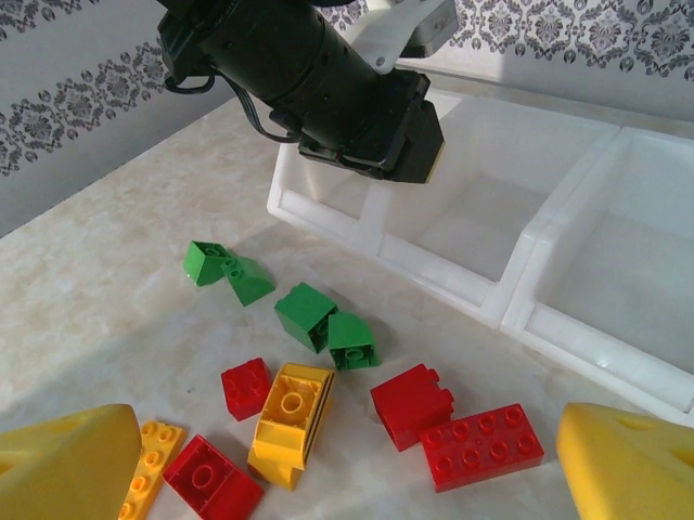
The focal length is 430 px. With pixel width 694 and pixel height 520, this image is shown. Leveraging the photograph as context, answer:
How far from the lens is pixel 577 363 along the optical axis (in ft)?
0.833

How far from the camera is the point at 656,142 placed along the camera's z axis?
0.303m

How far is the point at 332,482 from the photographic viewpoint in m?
0.262

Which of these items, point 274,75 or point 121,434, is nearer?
point 121,434

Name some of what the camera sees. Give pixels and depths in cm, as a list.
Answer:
- small chunky plastic bricks (291, 410): 25.9 cm
- red cube-like brick (412, 403): 25.4 cm

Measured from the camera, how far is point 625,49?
1.447 feet

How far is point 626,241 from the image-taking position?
13.41 inches

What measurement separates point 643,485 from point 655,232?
0.344 m

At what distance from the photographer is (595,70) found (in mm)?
473

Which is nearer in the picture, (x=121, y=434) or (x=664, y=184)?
(x=121, y=434)

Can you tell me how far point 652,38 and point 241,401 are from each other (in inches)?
20.09

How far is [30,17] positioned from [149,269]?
0.363 meters

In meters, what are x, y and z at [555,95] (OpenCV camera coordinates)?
(0.256, -0.207, 0.519)

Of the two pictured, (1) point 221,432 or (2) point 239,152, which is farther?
(2) point 239,152

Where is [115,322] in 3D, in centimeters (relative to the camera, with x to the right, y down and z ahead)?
(-21.2, 5.3, 38.7)

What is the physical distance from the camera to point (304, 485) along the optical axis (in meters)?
0.264

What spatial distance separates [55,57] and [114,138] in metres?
0.121

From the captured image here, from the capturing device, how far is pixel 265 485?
0.268 metres
